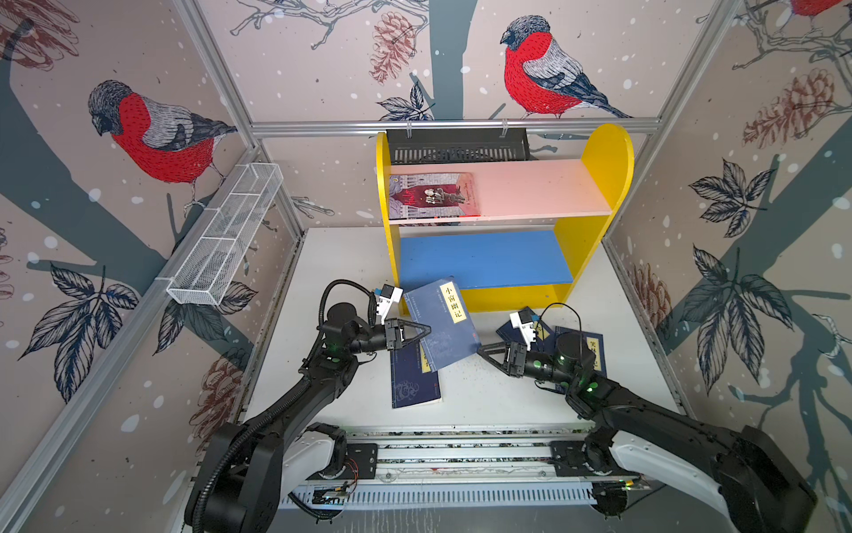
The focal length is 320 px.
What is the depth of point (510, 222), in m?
1.256
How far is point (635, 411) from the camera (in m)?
0.549
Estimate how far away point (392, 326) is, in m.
0.682
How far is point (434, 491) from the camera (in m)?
0.711
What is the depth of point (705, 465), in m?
0.454
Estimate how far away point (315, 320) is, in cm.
97.8
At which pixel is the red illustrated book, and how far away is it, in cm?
(412, 196), 71.7 cm
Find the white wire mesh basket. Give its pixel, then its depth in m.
(239, 208), 0.854 m
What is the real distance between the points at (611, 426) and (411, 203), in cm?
58.0
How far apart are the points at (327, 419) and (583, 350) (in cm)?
62.7
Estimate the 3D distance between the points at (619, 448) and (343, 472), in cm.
58.1
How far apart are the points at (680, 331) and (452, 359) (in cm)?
66.3
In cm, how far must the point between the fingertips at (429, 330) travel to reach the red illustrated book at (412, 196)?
30.4
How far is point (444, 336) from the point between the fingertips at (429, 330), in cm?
3.6
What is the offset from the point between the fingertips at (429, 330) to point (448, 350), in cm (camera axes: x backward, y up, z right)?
1.1, -4.3, 4.3
